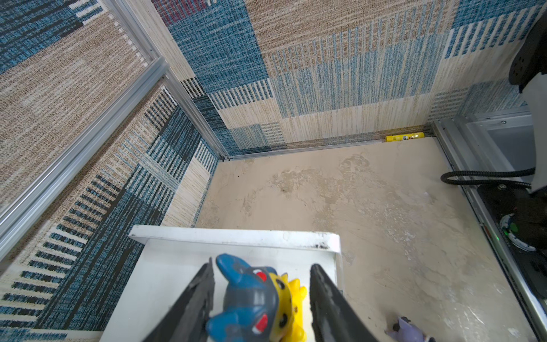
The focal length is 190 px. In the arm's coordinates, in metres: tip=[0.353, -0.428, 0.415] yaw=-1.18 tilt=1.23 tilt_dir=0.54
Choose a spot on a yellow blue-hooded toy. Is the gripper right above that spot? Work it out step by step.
Yellow blue-hooded toy: pixel (257, 299)
Where the gripper would land: (264, 278)
Gap right in the picture ≈ -0.003 m
Gap up in the picture ≈ -0.009 m
Picture right, in the arm's axes = (cos(yaw), sin(yaw)) = (cos(-1.18), sin(-1.18)) = (0.381, -0.925)
Picture up, in the arm's axes = (-sin(yaw), cos(yaw)) = (0.925, 0.381)
Move = gap right × picture right + gap up × picture up = -0.003 × (0.381, -0.925) + (-0.009) × (0.925, 0.381) = (-0.009, -0.001) m
Goal = tip + move = (0.353, -0.428) + (-0.009, -0.001) = (0.344, -0.429) m
Length of the move = √((-0.009)² + (-0.001)²) = 0.009 m
Lined up (within 0.02 m)? 0.009 < 0.02, so yes
